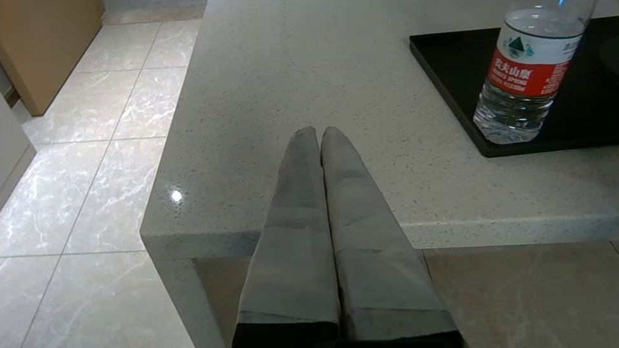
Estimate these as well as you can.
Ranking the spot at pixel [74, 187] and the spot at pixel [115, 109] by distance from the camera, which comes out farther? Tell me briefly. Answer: the spot at pixel [115, 109]
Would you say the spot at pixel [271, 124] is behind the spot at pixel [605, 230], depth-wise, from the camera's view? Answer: Yes.
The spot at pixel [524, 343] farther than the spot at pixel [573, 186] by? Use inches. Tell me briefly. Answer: The spot at pixel [524, 343] is 28.0 in farther back.
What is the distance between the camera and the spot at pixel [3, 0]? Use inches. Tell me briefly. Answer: It's about 66.9 in away.
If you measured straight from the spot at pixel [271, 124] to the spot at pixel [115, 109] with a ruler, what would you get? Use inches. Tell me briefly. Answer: My estimate is 70.4 in.
